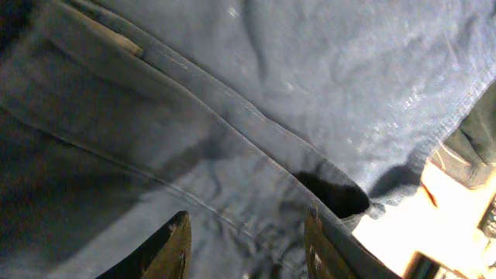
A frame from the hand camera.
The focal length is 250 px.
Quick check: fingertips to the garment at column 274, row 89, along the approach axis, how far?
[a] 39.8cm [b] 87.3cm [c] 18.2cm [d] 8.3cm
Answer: [d]
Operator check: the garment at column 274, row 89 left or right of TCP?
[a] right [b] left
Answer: [a]
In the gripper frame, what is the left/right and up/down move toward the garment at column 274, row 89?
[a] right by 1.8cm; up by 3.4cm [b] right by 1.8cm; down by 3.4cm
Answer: [a]
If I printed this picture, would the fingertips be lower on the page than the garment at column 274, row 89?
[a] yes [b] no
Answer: [a]
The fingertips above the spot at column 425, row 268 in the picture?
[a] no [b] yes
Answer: [b]
